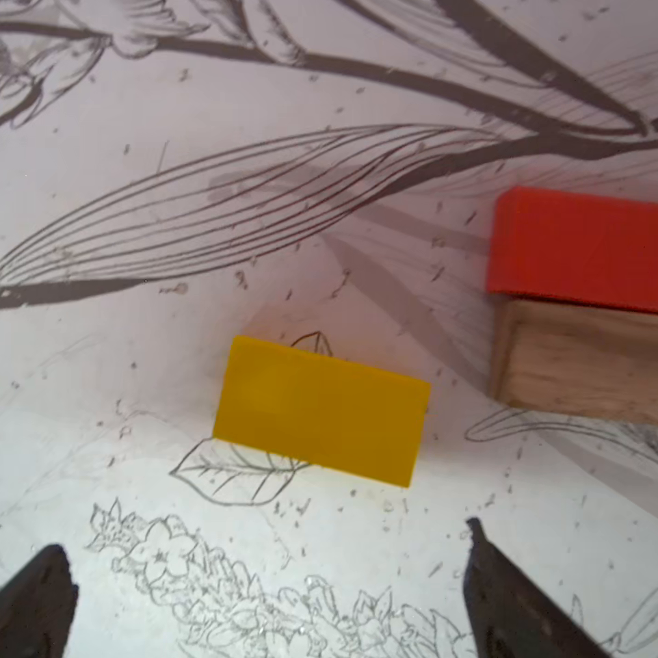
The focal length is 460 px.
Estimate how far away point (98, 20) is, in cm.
16.1
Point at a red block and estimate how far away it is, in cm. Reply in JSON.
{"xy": [607, 251], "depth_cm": 13.4}
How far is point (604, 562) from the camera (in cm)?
14.6
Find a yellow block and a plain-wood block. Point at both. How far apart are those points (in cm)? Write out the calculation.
Yellow block: pixel (321, 410), depth ≈ 13.7 cm
Plain-wood block: pixel (610, 366), depth ≈ 13.3 cm
Difference across the image ≈ 8.4 cm
Depth difference = 13.7 - 13.3 = 0.4 cm
Distance = √(difference across the image² + depth difference²) = √(8.4² + 0.4²) = 8.4 cm
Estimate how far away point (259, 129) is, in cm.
15.7
